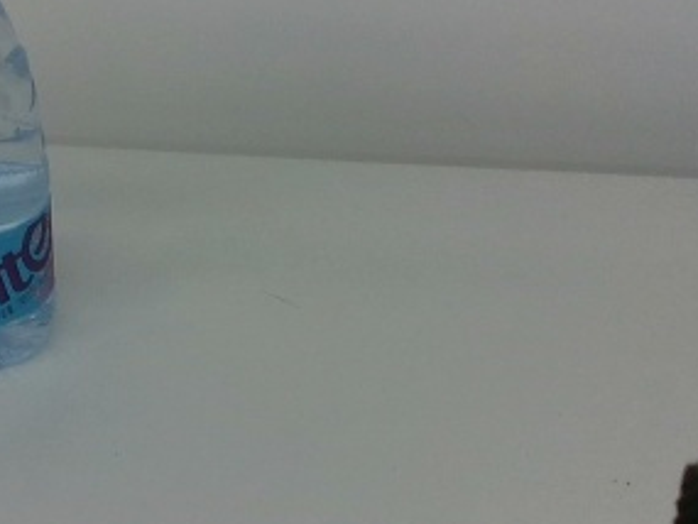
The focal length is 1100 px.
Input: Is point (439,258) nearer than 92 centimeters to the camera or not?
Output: Yes.
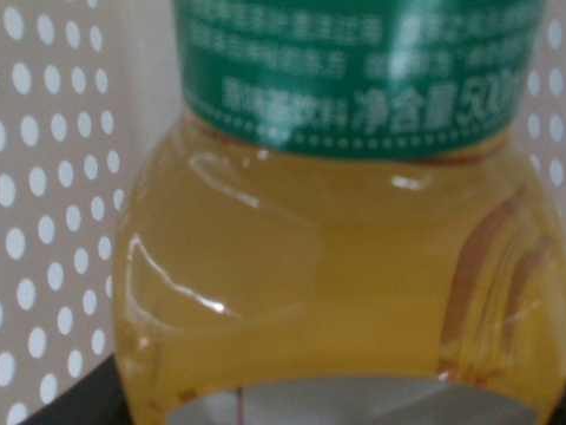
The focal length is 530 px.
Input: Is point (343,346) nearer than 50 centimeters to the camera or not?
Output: Yes.
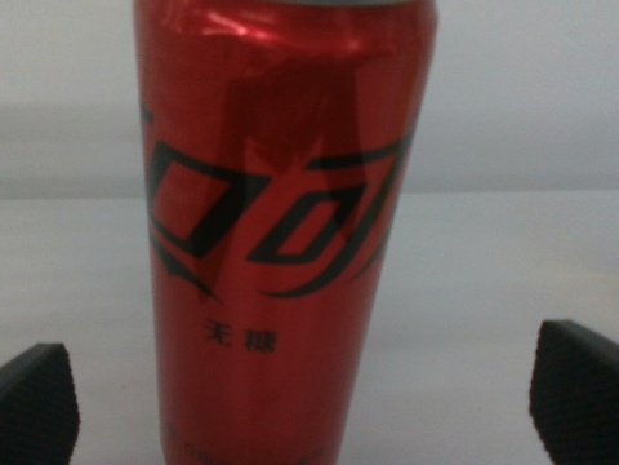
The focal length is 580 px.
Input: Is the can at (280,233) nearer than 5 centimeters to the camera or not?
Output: No.
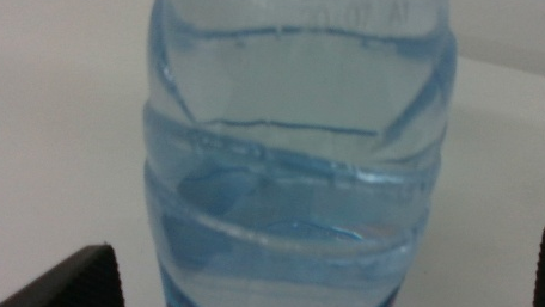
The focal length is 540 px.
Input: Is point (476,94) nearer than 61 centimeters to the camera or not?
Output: Yes.
